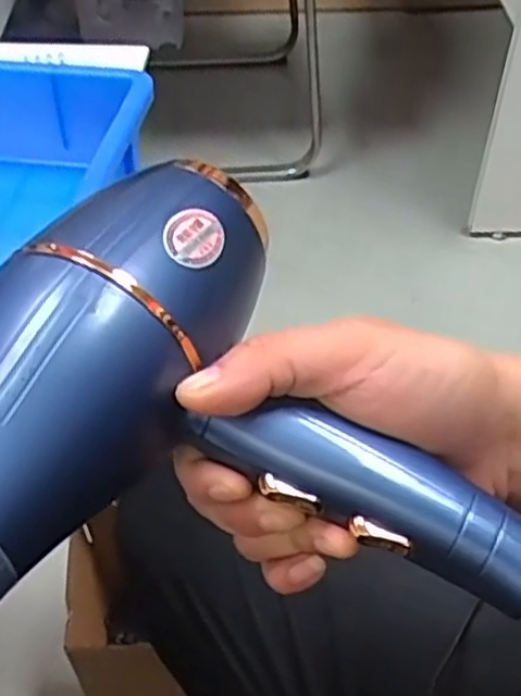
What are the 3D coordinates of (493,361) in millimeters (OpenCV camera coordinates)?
(80, 5, 276)

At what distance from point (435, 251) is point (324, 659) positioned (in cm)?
120.5

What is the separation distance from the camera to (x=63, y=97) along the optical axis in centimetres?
49.8

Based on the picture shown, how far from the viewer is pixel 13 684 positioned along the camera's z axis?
3.145 feet

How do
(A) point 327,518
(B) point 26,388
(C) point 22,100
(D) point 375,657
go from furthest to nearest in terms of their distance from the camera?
(C) point 22,100 > (D) point 375,657 > (A) point 327,518 > (B) point 26,388

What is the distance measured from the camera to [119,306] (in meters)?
0.252

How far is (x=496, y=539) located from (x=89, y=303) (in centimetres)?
14.8

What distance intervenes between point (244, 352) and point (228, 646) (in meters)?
0.288

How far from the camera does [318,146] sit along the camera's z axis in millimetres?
1730

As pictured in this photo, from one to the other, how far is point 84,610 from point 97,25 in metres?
1.930

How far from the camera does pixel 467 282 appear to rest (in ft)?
5.134

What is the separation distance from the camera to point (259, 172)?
184.6 cm

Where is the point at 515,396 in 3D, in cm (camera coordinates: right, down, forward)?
(8.7, 1.7, 27.5)

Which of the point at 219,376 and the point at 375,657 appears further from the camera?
the point at 375,657

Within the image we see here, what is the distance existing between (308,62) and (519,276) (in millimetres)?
668

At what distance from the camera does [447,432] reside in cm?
26.9

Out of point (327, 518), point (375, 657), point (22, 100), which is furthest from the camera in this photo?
point (22, 100)

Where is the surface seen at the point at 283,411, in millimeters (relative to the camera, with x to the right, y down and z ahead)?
(8, 22, 266)

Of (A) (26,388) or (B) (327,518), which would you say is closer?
(A) (26,388)

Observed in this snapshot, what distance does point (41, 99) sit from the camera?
1.643 ft

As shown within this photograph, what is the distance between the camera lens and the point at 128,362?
255mm

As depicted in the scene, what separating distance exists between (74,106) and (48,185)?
0.164ft
